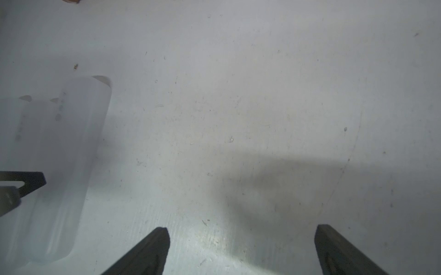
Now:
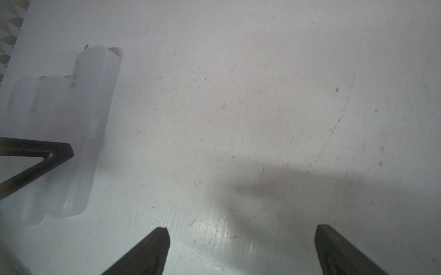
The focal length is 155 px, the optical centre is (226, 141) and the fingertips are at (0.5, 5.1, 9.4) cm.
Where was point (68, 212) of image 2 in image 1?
[53, 256]
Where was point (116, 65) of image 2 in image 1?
[107, 95]
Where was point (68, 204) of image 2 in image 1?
[53, 245]
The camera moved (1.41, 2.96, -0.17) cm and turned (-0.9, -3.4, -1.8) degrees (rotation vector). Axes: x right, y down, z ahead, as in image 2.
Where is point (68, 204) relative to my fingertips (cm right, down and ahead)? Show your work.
Same point in image 1: (53, 245)
Lens distortion: small, but non-square pixels can throw off triangulation
Depth by eye ~ 18.6 cm
Right of the camera ~ -19.1 cm
Down from the camera ~ 7.1 cm
Offset = (right, down, depth) - fingertips = (-19.1, 7.1, 18.6) - (0.5, 5.1, 9.4) = (-19.6, 2.0, 9.2) cm
Would the fingertips close on that exact spot? no
